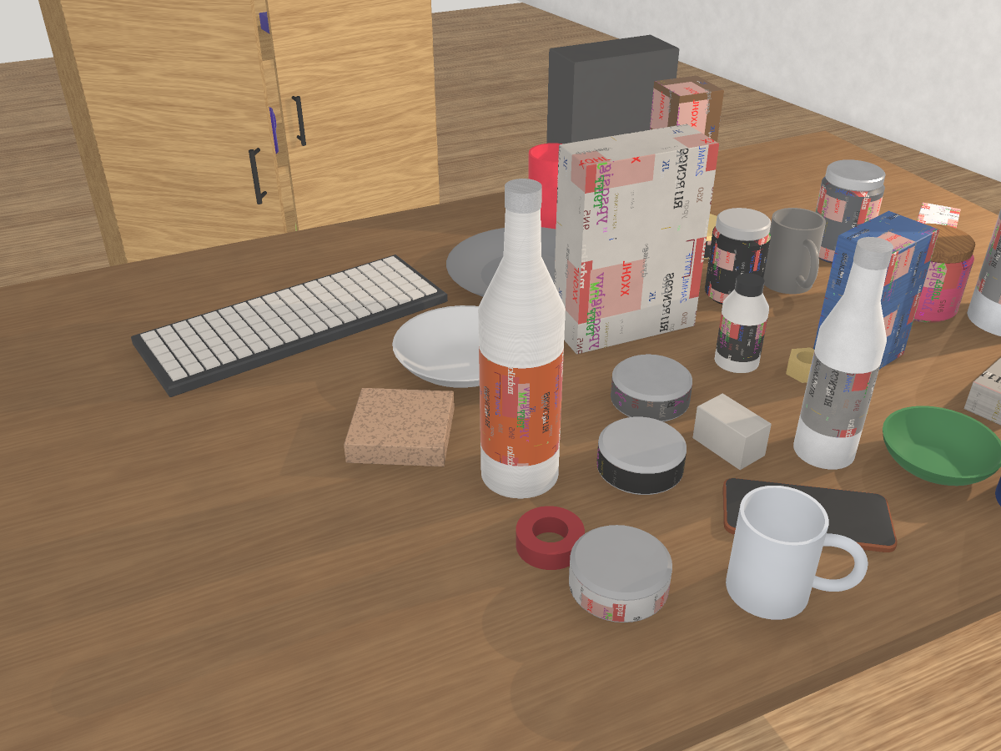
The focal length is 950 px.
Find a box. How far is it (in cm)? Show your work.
Position in the image: (731, 430)
Endpoints: (696, 410), (765, 452)
Size in the image = sqrt((765 - 696)**2 + (452 - 410)**2) = 81 px
Physical size ~ 7.9 cm
Distance from the camera = focal length * physical size / size in the image = 950 * 7.9 / 81 = 92.7 cm
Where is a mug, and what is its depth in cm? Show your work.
Position in the image: (793, 250)
Endpoints: (787, 293), (800, 208)
Size in the image = sqrt((800 - 787)**2 + (293 - 208)**2) = 86 px
Physical size ~ 11.2 cm
Distance from the camera = focal length * physical size / size in the image = 950 * 11.2 / 86 = 123.7 cm
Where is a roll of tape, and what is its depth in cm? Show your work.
Position in the image: (543, 524)
Endpoints: (517, 522), (571, 548)
Size in the image = sqrt((571 - 517)**2 + (548 - 522)**2) = 60 px
Physical size ~ 5.5 cm
Distance from the camera = focal length * physical size / size in the image = 950 * 5.5 / 60 = 87.1 cm
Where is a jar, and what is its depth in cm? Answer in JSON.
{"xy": [847, 199], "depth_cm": 122.2}
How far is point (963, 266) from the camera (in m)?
1.112
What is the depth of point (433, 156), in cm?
242.0
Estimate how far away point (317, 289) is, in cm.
119.2
